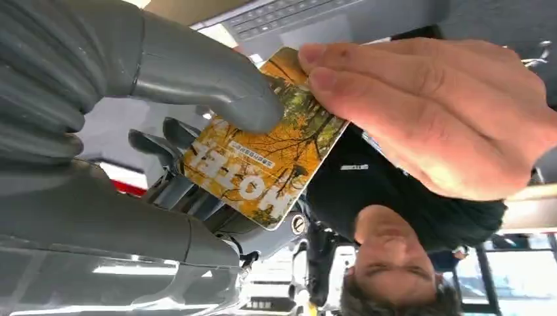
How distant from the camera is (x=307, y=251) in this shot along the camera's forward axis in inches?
73.36

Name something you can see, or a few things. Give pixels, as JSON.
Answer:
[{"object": "card", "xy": [265, 164]}]
